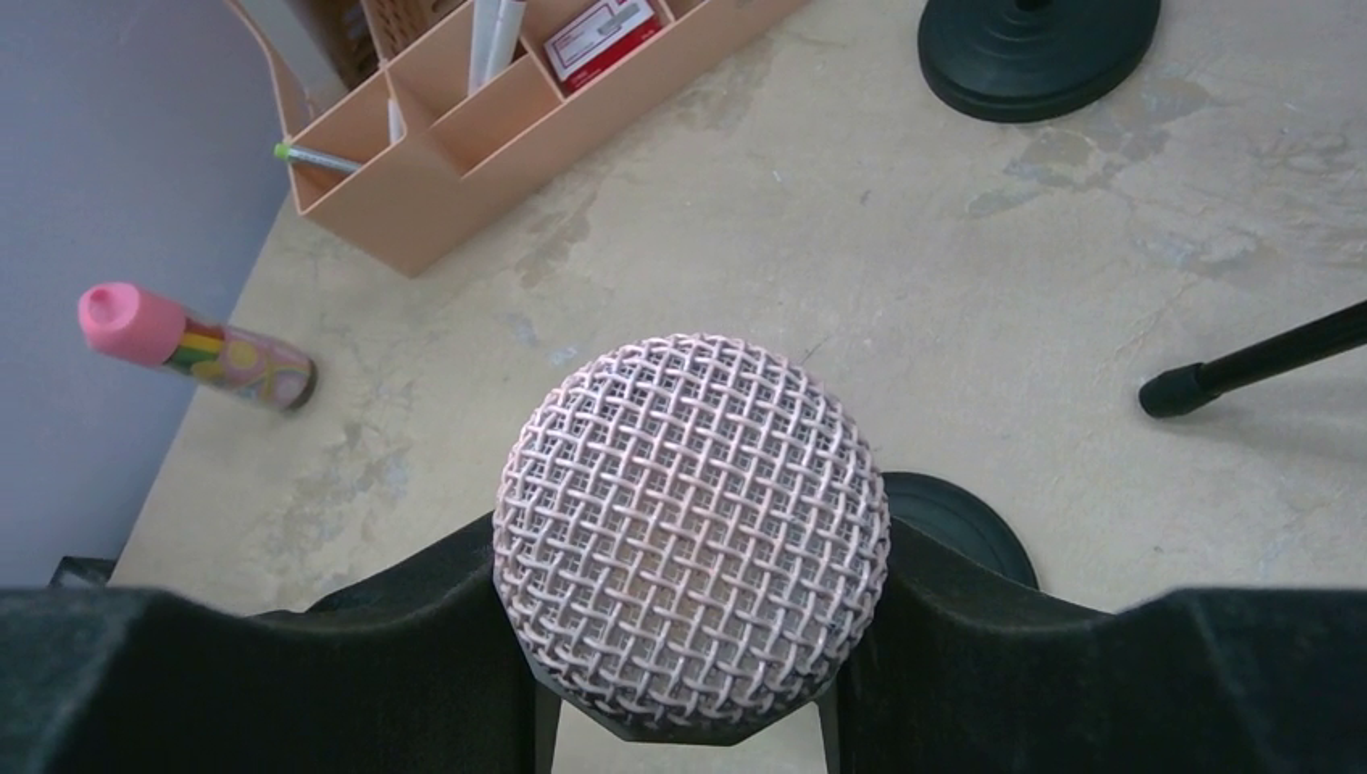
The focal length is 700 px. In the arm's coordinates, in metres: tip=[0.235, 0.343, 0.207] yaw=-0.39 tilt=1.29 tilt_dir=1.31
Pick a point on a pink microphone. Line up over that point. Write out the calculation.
Pink microphone: pixel (690, 524)
Spot straight below the gripper: (866, 573)
Error right in the picture ≈ 0.034 m, after correcting for the viewing angle (in raw pixels, the point is left of the landing spot)
Error up in the picture ≈ -0.028 m, after correcting for the viewing angle (in raw pixels, the point is above the landing spot)
Picture right, in the arm's axes = (cos(yaw), sin(yaw)) = (cos(-0.39), sin(-0.39)) = (0.925, -0.380)
Picture up, in the arm's axes = (-sin(yaw), cos(yaw)) = (0.380, 0.925)
Move = error right · picture right + error up · picture up = 0.034 · (0.925, -0.380) + (-0.028) · (0.380, 0.925) = (0.021, -0.039) m
Goal = tip + move = (0.235, 0.343) + (0.021, -0.039) = (0.256, 0.304) m
Distance to move = √(0.021² + (-0.039)²) = 0.044 m
Already lined up (within 0.02 m)? 0.044 ≥ 0.02, so no
